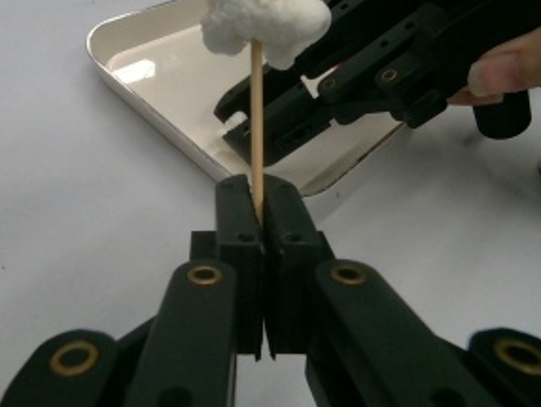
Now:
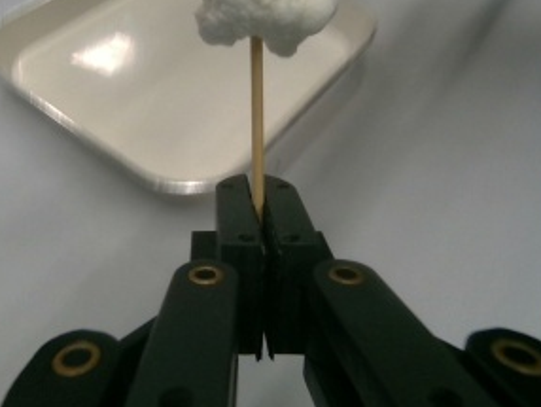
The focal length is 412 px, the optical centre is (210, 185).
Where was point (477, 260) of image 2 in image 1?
[502, 307]
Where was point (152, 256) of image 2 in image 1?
hidden
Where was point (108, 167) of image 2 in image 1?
[190, 166]
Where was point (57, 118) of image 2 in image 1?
[157, 114]
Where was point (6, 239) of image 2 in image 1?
[97, 209]
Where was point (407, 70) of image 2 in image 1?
[449, 139]
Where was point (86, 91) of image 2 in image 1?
[173, 97]
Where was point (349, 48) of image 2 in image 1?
hidden
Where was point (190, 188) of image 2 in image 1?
hidden
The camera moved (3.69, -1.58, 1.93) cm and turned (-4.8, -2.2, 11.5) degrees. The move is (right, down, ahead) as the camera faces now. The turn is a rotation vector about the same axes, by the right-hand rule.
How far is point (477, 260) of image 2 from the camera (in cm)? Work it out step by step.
In image 1: (502, 307)
Lens distortion: small
Corrected for the turn = (502, 307) rotated by (4.8, 2.2, -11.5) degrees = (537, 211)
Disparity in x = 537 - 477 = 60 px
Pixels from centre = 537 - 210 = 327 px
Depth = (focal length * move right - pixels from centre * move ahead) / disparity = (412 * 3.69 - 327 * 1.93) / 60 = (1520.28 - 631.11) / 60 = 889.17 / 60 = 14.8 cm
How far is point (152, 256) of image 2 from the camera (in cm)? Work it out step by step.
In image 1: hidden, so can't triangulate
Depth by eye: about 14.6 cm
